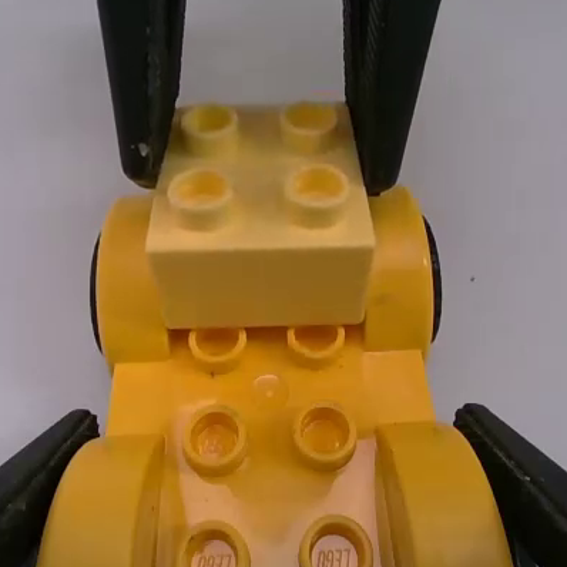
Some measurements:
**Question:** how far should the hand go to the side and up or down to be in front of the block at (x=259, y=240)
**Answer:** 0.1in to the left, 1.5in up.

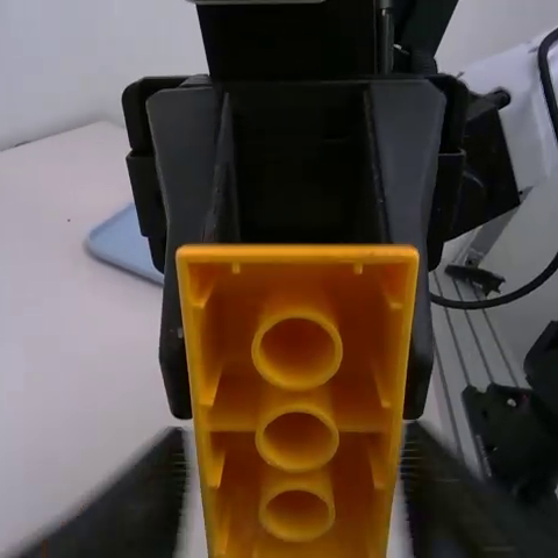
**Question:** how far should the hand go to the side and up or down to be in front of the oblong yellow plastic block at (x=298, y=330)
**Answer:** 0.0in to the right, 1.2in up.

